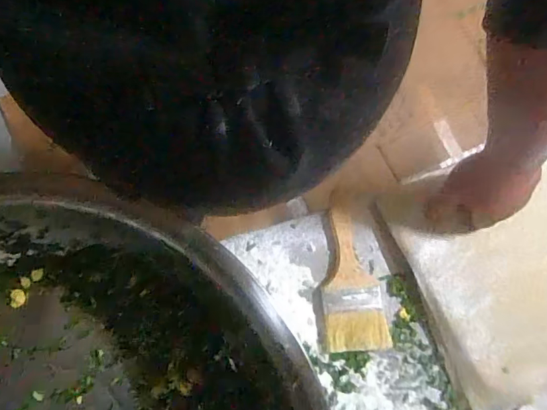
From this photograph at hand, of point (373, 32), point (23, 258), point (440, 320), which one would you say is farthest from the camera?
point (440, 320)

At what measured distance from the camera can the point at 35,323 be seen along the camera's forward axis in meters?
0.54

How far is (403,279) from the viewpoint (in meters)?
0.61

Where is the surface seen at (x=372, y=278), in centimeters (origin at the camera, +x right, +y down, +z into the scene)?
(11.9, 8.9, 59.9)

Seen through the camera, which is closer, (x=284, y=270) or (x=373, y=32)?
(x=373, y=32)

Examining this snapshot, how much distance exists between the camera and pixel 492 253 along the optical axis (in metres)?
0.61

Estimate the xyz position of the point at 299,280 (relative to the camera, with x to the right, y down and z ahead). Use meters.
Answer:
(0.029, 0.093, 0.592)

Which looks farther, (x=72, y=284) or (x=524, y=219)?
(x=524, y=219)

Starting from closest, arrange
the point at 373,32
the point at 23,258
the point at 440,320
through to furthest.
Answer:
the point at 373,32 → the point at 23,258 → the point at 440,320

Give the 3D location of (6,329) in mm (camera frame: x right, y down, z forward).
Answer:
(-321, 148, 532)

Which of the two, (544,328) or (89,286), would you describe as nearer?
(89,286)

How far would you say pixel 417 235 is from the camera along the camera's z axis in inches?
23.83

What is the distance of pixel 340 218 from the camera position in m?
0.61

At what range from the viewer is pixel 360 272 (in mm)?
595

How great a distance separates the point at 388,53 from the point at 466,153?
0.21 m

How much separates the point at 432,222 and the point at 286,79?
314 millimetres

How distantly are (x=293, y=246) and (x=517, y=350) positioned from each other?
0.924 ft

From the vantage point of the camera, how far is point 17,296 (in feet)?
1.75

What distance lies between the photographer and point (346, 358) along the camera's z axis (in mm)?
583

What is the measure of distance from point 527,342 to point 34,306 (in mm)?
587

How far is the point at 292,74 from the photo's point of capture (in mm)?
377

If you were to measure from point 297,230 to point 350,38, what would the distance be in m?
0.29

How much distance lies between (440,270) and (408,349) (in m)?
0.10
